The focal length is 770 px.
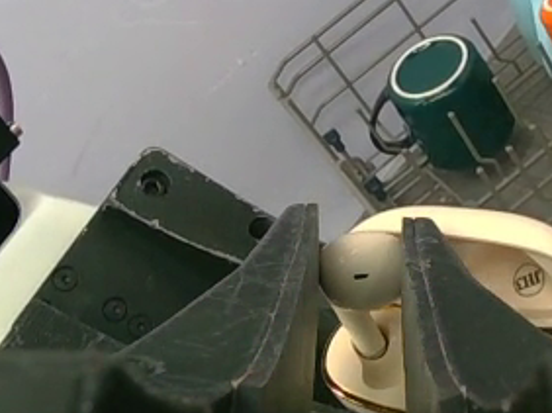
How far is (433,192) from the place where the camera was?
649mm

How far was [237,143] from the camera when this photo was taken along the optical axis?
74.1cm

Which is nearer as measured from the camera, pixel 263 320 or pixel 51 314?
pixel 263 320

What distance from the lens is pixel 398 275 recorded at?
0.15 metres

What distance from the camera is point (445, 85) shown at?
1.912 feet

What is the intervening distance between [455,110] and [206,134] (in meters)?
0.24

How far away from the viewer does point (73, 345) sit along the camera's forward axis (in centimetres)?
18.7

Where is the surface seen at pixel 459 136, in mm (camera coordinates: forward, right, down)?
(603, 147, -57)

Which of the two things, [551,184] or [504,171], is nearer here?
[551,184]

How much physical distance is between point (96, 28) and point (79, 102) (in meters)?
0.06

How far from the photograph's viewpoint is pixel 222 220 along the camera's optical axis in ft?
0.67

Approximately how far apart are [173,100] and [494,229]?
57.8 cm

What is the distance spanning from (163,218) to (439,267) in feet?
0.35

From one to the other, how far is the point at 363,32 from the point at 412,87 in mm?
160

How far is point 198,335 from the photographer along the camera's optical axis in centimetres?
9.0

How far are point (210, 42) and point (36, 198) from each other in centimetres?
49.8

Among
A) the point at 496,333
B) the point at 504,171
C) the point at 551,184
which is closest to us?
the point at 496,333

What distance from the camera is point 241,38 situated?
0.72 metres

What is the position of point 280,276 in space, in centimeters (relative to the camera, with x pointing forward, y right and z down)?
(11.0, 0.1, 1.0)

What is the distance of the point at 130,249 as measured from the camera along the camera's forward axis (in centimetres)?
21.2

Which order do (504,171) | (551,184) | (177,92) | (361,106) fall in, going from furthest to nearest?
1. (361,106)
2. (177,92)
3. (504,171)
4. (551,184)

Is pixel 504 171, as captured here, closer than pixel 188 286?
No

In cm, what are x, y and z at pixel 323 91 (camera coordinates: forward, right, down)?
(75.1, 4.8, -11.4)
